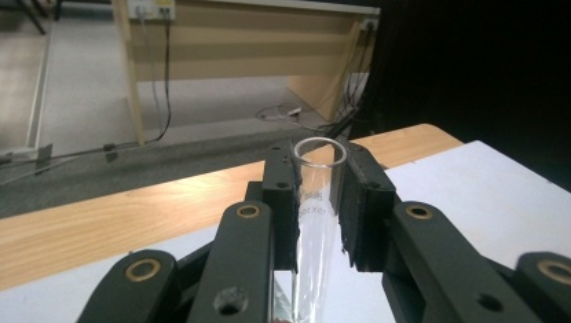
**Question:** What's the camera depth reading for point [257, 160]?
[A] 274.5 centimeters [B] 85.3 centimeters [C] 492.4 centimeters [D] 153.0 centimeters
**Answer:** [D]

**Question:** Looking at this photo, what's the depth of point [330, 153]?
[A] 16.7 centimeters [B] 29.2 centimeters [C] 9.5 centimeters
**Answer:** [C]

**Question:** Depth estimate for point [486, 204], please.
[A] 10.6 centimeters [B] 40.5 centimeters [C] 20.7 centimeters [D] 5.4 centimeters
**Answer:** [B]

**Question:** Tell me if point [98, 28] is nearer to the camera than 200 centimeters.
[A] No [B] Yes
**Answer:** [A]

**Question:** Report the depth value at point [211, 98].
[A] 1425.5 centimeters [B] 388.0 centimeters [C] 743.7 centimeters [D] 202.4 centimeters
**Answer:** [D]

